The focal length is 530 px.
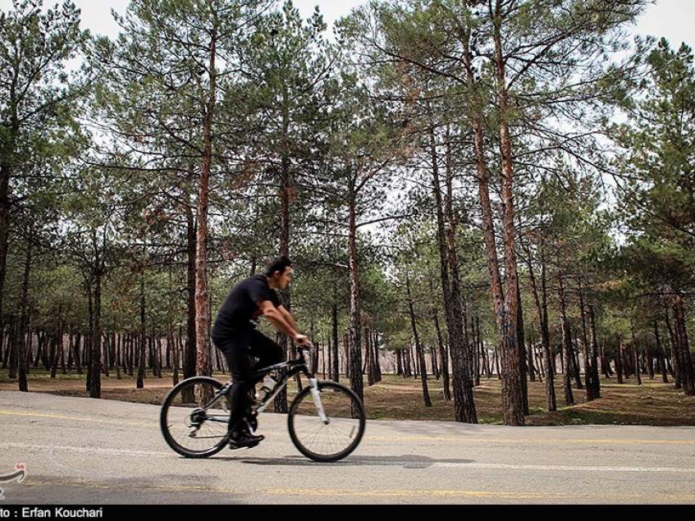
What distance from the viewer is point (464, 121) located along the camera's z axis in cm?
1330

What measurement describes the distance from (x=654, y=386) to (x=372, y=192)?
36.3 metres

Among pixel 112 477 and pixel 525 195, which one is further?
pixel 525 195

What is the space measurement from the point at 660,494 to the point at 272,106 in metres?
13.8

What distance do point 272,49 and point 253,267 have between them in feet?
27.9

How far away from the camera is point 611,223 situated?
19597 mm

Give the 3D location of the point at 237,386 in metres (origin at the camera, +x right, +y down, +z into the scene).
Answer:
(-1.17, 1.34, 5.63)

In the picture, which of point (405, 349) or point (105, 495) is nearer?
point (105, 495)

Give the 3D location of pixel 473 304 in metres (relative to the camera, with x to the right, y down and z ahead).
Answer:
(8.76, 3.07, 36.46)

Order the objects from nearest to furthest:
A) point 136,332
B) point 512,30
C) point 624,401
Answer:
1. point 512,30
2. point 624,401
3. point 136,332

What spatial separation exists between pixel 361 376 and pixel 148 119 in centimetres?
1208

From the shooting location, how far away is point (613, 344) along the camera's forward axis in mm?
56959

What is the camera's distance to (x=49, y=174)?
19628mm

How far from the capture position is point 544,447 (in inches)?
299

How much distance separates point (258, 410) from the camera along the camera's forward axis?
575 centimetres

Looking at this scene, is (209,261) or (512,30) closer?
(512,30)

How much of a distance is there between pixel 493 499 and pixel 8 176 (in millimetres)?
20765

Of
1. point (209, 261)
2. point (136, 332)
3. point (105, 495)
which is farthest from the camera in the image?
point (136, 332)

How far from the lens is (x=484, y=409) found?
2800 cm

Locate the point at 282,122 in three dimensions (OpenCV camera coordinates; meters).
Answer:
(-2.04, -4.35, 16.69)

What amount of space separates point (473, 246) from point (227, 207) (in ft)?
32.0

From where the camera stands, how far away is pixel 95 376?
26.2 m

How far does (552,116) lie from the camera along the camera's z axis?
14.5 meters
